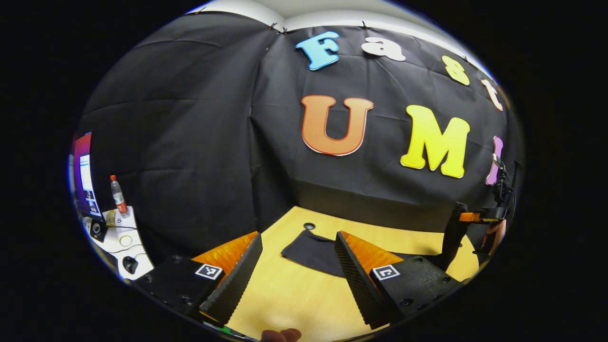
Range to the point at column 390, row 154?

53 cm

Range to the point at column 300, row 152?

69 cm

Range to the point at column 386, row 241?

51 cm

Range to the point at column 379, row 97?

50 cm

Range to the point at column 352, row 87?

55 cm

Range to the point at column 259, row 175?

78 cm

